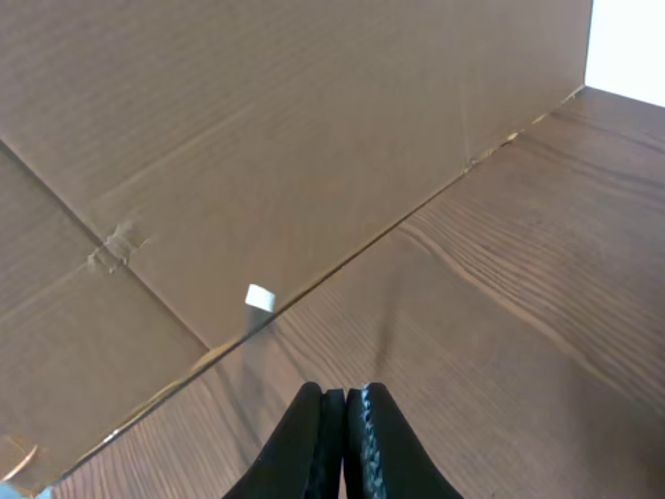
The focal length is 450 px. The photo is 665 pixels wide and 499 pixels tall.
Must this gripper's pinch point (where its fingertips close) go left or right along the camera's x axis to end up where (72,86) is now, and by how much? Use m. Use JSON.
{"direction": "left", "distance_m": 0.174}

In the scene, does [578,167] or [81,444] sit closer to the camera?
[81,444]

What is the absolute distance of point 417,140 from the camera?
1.624ft

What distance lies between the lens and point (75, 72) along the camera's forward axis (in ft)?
0.975

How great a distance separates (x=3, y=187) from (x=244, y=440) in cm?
28.3

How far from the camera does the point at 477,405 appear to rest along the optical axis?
37.5cm

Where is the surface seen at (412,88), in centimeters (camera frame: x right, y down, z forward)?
(8.1, -16.4, 45.3)

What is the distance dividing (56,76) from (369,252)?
343 mm

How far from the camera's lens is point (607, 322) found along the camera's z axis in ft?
1.268

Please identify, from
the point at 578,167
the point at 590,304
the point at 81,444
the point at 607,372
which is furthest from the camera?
the point at 578,167

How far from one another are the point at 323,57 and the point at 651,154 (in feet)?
1.287

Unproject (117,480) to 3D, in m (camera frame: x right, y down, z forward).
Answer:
(-0.206, 0.221, 0.433)

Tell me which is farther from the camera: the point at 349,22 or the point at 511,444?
the point at 349,22

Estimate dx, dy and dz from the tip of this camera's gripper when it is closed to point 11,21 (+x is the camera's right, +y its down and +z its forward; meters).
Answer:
(-0.191, -0.168, 0.173)

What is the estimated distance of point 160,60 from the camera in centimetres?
31.9

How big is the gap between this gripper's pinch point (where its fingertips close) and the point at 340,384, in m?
0.346

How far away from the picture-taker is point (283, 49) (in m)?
0.363

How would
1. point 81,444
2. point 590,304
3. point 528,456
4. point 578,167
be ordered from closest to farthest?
1. point 528,456
2. point 590,304
3. point 81,444
4. point 578,167

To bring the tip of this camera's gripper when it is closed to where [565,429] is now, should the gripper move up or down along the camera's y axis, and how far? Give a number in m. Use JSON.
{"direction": "down", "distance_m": 0.106}

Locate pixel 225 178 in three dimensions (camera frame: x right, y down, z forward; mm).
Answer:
(-93, -62, 394)

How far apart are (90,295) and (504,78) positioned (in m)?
0.490

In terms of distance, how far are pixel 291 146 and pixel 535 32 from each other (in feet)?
1.072

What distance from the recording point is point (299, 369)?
0.451 metres

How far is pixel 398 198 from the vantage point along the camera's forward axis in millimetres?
525

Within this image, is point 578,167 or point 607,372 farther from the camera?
point 578,167

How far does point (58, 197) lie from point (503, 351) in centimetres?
38.1

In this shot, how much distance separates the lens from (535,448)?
0.340 meters
